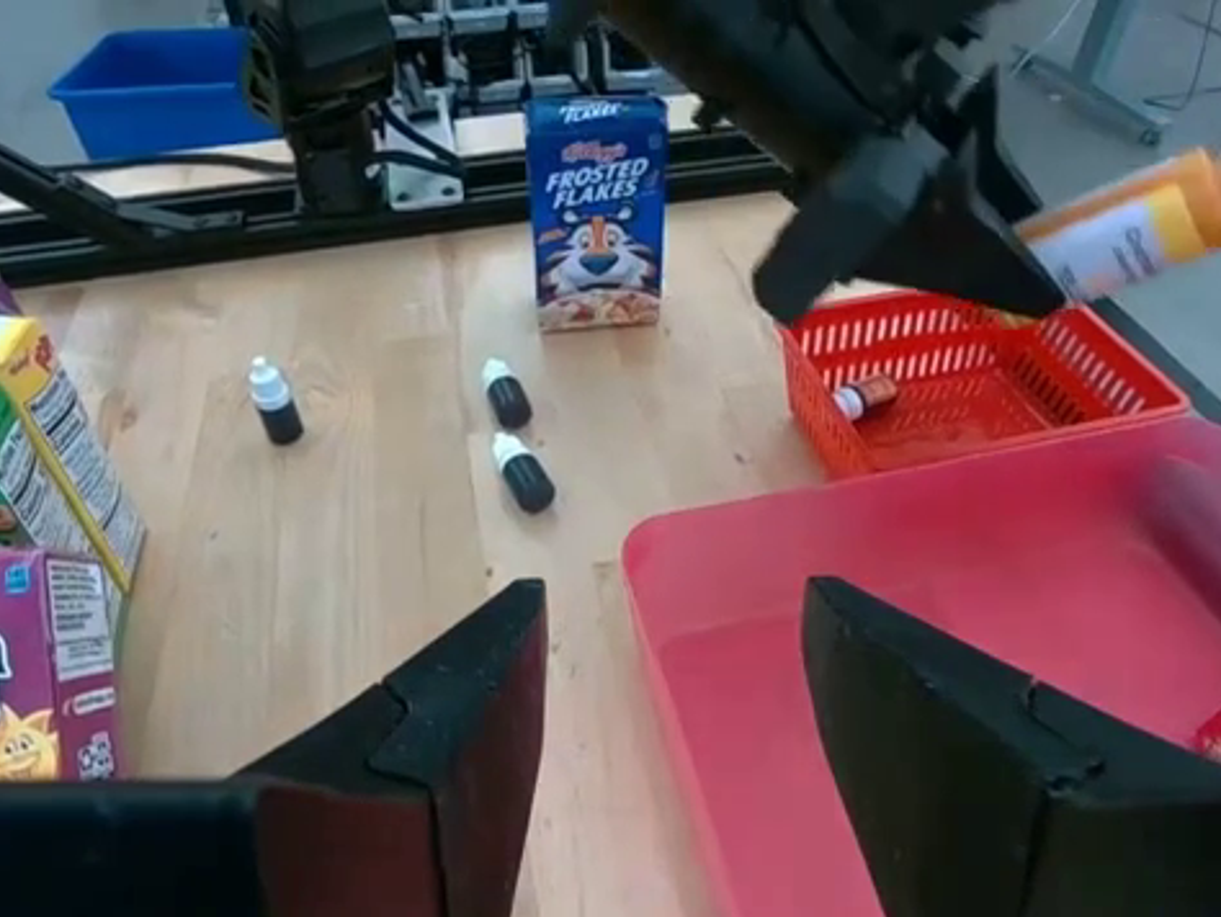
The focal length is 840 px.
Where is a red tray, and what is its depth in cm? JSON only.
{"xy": [1121, 555], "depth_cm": 36.8}
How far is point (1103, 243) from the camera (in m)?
0.281
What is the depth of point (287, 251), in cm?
57.1
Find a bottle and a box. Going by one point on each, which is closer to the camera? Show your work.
Bottle: at (1168, 215), depth ≈ 26.5 cm
Box: at (596, 137), depth ≈ 41.9 cm
Compare the depths: 26.5 < 41.9
Closer: bottle
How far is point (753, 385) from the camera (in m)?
0.460
